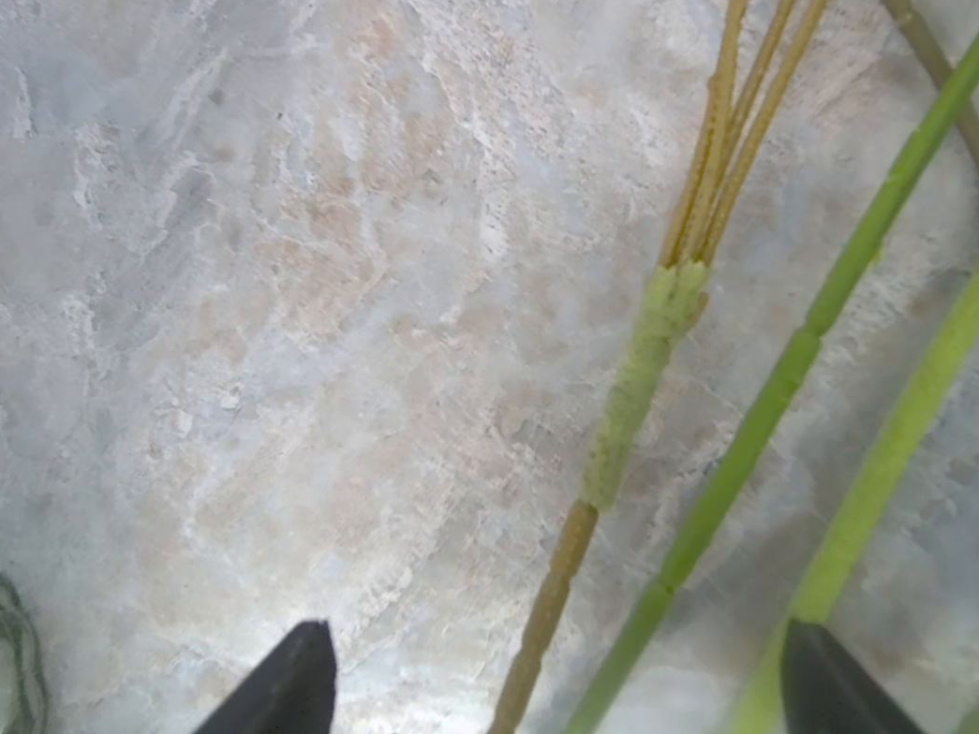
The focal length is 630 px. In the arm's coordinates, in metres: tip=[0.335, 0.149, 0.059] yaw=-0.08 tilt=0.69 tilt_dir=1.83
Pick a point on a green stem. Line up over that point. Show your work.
Green stem: pixel (688, 545)
Spot straight below the gripper: (626, 580)
Gap right in the image ≈ 0.014 m
Gap up in the image ≈ 0.008 m
Image right, in the arm's axes = (cos(yaw), sin(yaw)) = (cos(-0.08), sin(-0.08)) = (0.997, -0.080)
Image up, in the arm's axes = (-sin(yaw), cos(yaw)) = (0.080, 0.997)
Move = gap right * image right + gap up * image up = 0.014 * (0.997, -0.080) + 0.008 * (0.080, 0.997) = (0.015, 0.007) m
New position = tip + move = (0.335, 0.149) + (0.015, 0.007) = (0.350, 0.156) m
Distance to move = sqrt(0.015^2 + 0.007^2) = 0.017 m
Lined up before the move (within 0.02 m)? 0.017 < 0.02, so yes
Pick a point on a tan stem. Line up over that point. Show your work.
Tan stem: pixel (536, 641)
Spot straight below the gripper: (626, 580)
Gap right in the image ≈ -0.021 m
Gap up in the image ≈ -0.014 m
Image right, in the arm's axes = (cos(yaw), sin(yaw)) = (cos(-0.08), sin(-0.08)) = (0.997, -0.080)
Image up, in the arm's axes = (-sin(yaw), cos(yaw)) = (0.080, 0.997)
Move = gap right * image right + gap up * image up = -0.021 * (0.997, -0.080) + (-0.014) * (0.080, 0.997) = (-0.022, -0.012) m
New position = tip + move = (0.335, 0.149) + (-0.022, -0.012) = (0.313, 0.137) m
Distance to move = sqrt((-0.022)^2 + (-0.012)^2) = 0.025 m
Lined up before the move (within 0.02 m)? 0.025 >= 0.02, so no
